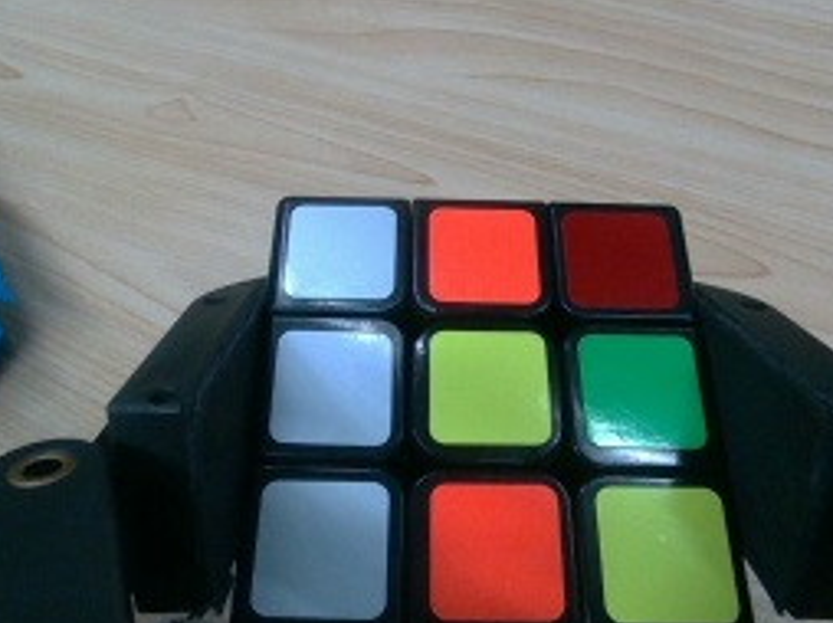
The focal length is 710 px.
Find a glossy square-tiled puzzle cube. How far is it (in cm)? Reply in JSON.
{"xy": [493, 496], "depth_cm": 8.6}
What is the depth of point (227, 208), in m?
0.23
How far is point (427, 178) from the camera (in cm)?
22.2
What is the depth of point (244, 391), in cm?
8.7
